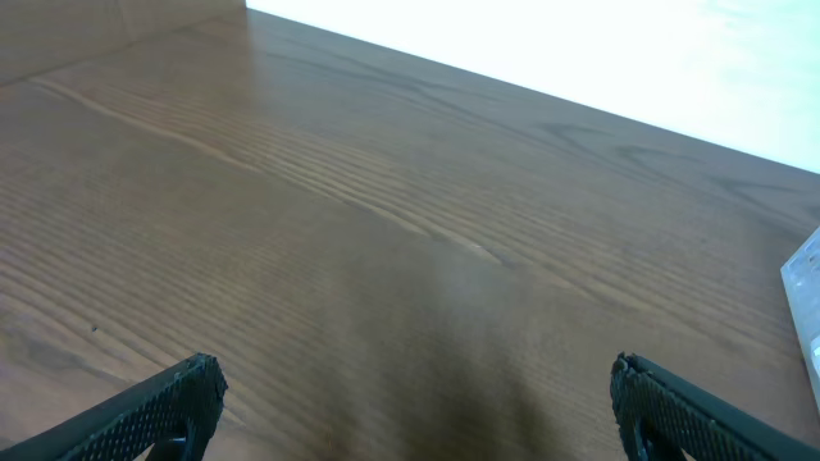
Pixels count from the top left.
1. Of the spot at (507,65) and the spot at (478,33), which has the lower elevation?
The spot at (507,65).
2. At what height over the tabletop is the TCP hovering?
About 143mm.
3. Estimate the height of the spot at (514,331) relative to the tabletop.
About 0mm.
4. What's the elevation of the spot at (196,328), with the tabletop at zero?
About 0mm.
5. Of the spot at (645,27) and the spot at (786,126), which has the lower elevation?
The spot at (786,126).
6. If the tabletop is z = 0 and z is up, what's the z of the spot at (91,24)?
About 33mm.
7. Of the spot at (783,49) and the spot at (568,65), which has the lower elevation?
The spot at (568,65).
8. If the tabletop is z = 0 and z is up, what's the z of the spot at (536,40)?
About 62mm.
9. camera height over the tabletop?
About 232mm.
